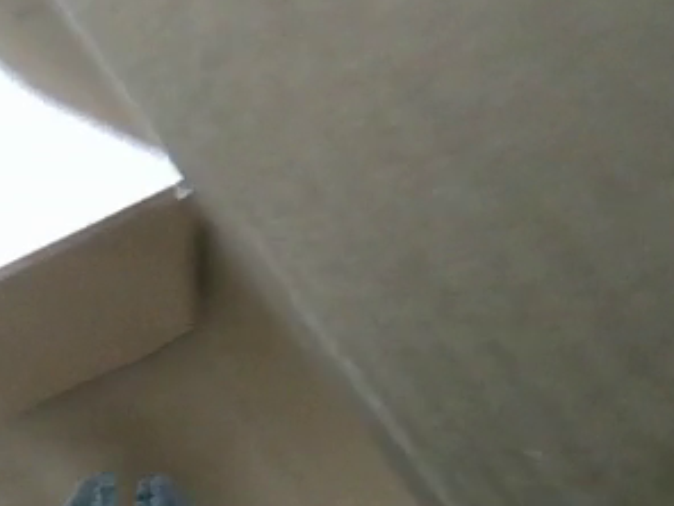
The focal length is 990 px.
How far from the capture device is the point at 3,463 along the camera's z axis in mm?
261

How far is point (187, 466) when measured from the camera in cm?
27.7

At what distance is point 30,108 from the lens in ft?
1.026

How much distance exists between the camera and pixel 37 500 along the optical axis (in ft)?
0.853

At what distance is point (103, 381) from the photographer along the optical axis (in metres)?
0.281
